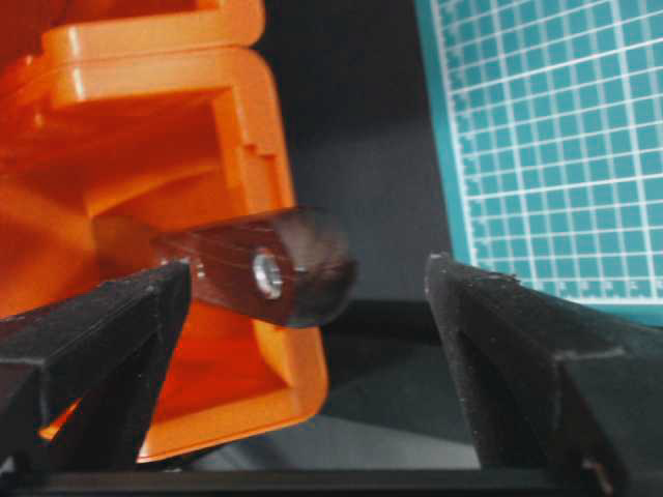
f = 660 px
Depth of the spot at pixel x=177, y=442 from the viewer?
about 17.1cm
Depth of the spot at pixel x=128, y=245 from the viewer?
about 29.5cm
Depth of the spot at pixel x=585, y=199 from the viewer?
about 26.7cm
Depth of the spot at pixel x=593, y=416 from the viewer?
about 7.2cm
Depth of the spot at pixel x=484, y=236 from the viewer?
about 30.0cm
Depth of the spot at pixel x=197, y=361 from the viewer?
about 21.8cm
